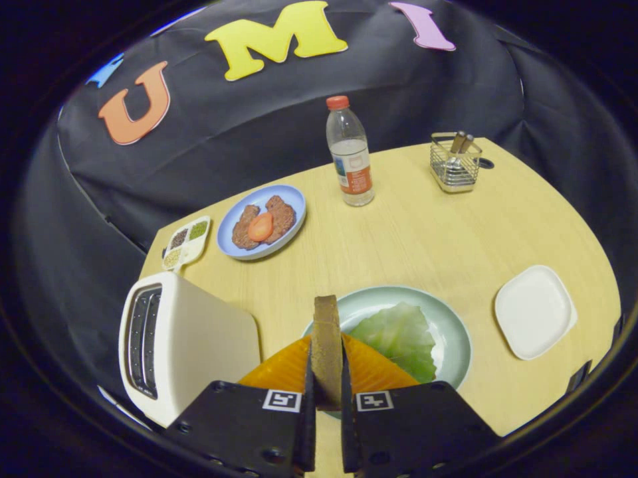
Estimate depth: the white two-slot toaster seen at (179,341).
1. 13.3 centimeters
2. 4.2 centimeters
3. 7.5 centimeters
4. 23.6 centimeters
1. 13.3 centimeters
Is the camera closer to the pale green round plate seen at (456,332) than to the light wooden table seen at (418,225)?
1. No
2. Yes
2. Yes
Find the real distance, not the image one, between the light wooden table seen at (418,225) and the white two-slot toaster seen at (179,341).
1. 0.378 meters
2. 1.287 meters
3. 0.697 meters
1. 0.378 meters
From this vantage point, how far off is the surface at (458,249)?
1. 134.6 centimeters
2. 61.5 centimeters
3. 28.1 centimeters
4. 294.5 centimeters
3. 28.1 centimeters
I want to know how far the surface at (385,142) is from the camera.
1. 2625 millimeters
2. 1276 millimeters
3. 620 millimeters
3. 620 millimeters
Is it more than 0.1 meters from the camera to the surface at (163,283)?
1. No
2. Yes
2. Yes
